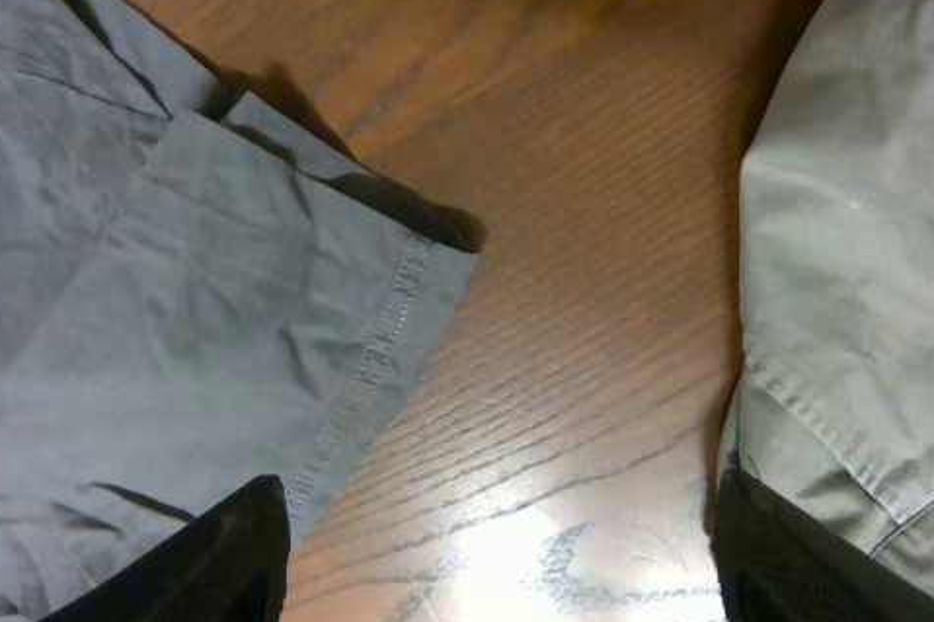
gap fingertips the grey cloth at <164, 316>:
10 in
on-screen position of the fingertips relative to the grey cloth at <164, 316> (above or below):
below
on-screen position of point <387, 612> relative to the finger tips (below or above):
below
